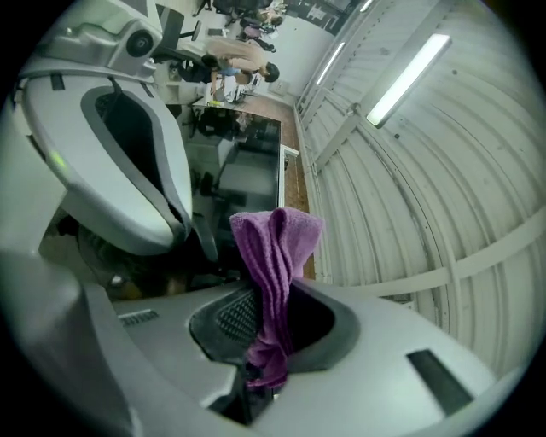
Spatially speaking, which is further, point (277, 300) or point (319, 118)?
point (319, 118)

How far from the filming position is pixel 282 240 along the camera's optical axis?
0.093 metres

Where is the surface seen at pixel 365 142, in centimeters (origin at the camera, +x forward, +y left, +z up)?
(132.5, -113.8, 94.3)

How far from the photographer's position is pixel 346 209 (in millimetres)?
1511

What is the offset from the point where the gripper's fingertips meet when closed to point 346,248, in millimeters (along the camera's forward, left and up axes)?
(1274, -828, -330)

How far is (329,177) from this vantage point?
196.5 centimetres

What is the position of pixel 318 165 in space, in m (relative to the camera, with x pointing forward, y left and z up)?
(2.167, -0.751, 0.923)

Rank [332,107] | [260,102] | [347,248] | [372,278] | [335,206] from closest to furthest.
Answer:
[372,278] → [347,248] → [335,206] → [332,107] → [260,102]

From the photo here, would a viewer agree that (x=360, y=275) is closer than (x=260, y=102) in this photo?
Yes

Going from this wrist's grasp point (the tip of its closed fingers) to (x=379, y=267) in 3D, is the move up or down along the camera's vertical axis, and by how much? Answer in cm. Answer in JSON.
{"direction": "down", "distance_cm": 41.6}

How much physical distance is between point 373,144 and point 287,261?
6.013 feet

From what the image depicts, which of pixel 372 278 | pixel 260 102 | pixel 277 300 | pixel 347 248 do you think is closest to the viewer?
pixel 277 300

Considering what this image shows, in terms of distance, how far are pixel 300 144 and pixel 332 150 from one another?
2.632 feet

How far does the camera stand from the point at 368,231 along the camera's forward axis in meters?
1.150

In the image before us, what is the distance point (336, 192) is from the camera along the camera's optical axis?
1.759 m

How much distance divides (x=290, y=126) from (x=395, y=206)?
307.7cm

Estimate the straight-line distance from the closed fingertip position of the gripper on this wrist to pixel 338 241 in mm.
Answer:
1658

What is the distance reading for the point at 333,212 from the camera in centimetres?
175.0

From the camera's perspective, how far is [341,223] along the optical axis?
1.547 meters

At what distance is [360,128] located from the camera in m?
1.408

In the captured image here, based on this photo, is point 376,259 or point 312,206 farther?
point 312,206

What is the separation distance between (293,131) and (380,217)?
2.779 m

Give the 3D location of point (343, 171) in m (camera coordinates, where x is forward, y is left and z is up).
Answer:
(1.678, -0.957, 0.652)

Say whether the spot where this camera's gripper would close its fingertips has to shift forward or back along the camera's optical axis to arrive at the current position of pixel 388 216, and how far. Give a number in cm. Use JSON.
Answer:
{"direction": "forward", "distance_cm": 86.3}

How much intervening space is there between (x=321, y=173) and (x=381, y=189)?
1.285m

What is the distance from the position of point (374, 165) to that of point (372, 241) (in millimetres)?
852

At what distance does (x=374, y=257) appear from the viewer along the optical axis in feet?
3.367
